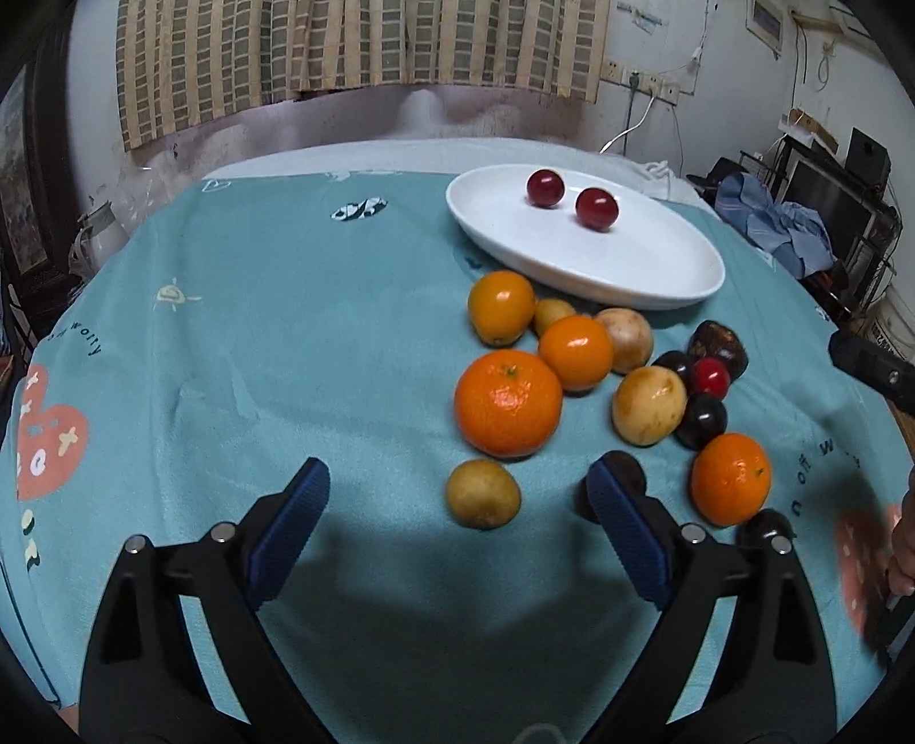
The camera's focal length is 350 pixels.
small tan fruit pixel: (x=482, y=494)
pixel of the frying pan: Not visible
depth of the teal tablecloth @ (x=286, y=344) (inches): 7
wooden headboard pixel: Not in frame
